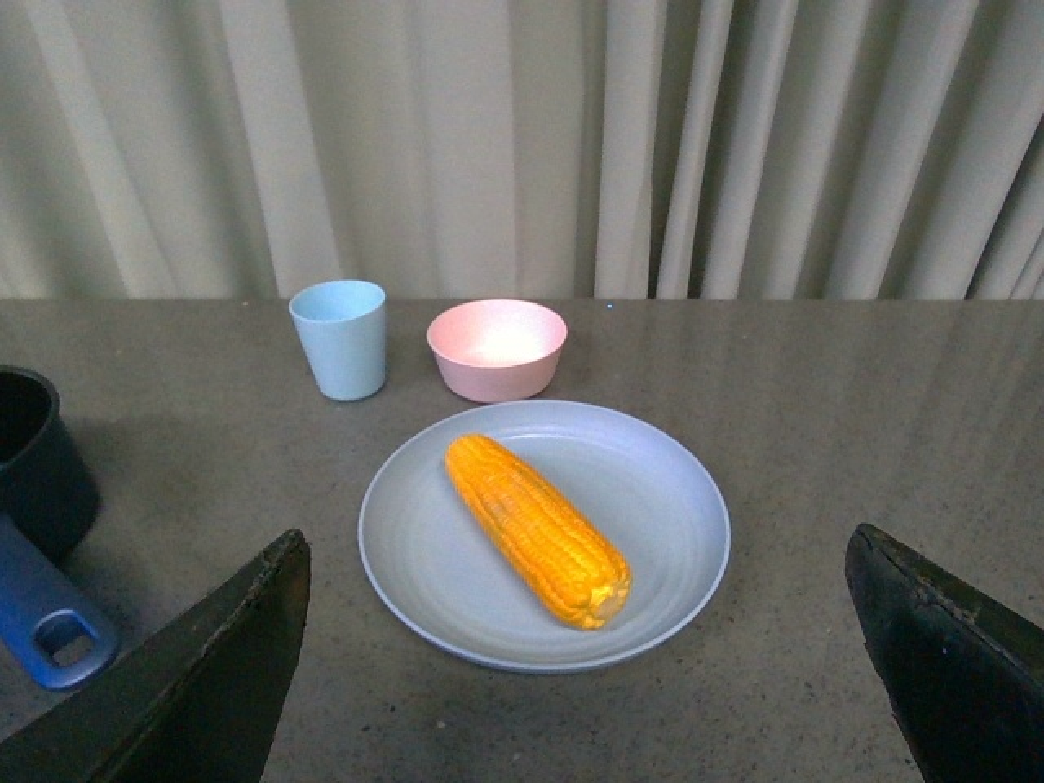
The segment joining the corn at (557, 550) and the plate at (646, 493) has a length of 11.7 cm.
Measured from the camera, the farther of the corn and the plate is the plate.
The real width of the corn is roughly 4.8 cm.
